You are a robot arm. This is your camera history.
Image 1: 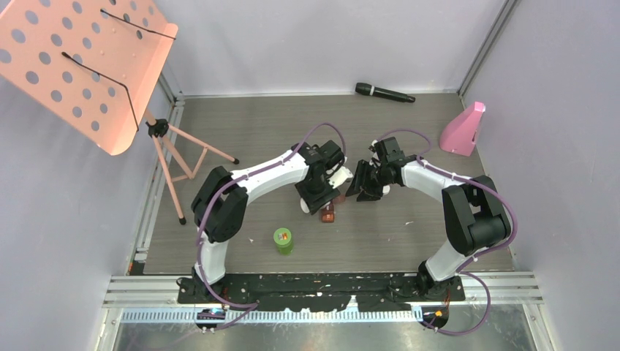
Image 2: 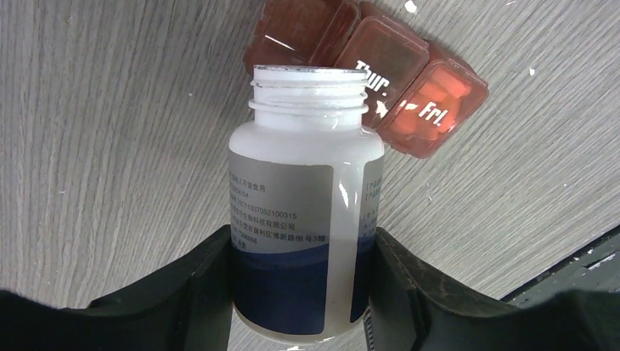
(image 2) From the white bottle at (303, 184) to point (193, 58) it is 8.4 cm.
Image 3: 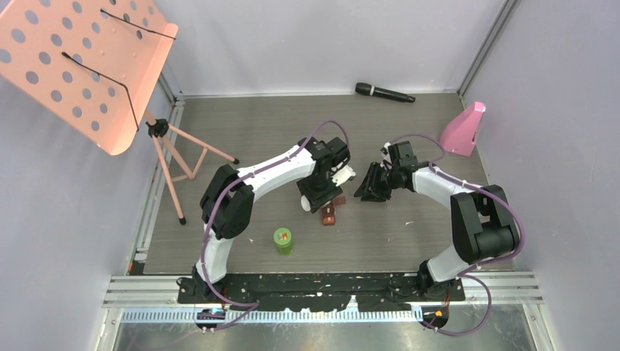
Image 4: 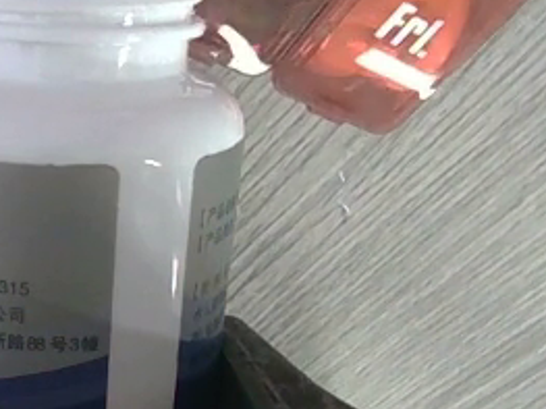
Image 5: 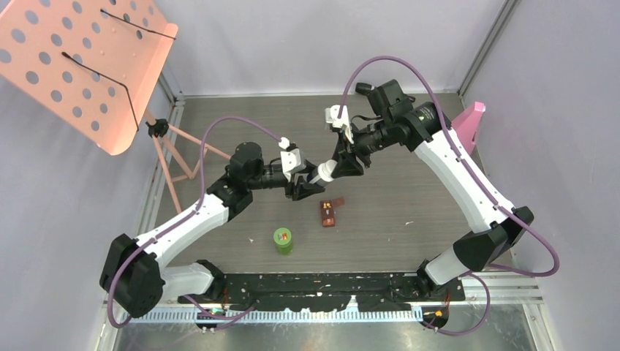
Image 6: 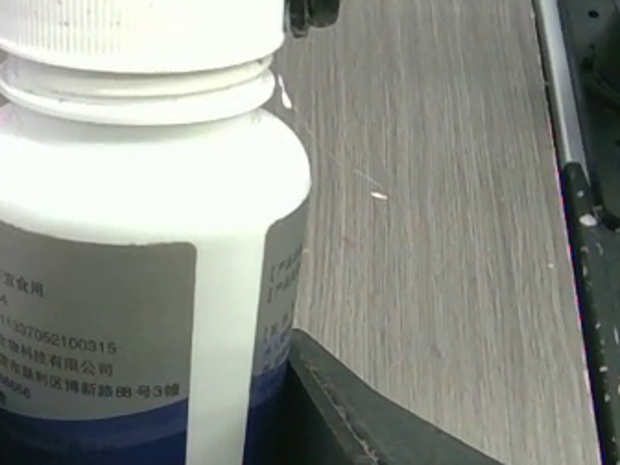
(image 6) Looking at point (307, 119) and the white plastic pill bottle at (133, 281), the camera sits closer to the white plastic pill bottle at (133, 281).
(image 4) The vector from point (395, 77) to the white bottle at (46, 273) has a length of 8.3 cm.
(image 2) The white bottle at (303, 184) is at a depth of 9.9 cm.
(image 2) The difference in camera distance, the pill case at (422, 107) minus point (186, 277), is 5.3 cm.
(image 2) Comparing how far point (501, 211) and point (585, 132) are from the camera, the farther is point (501, 211).
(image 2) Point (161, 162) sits 18.2 cm from the camera.
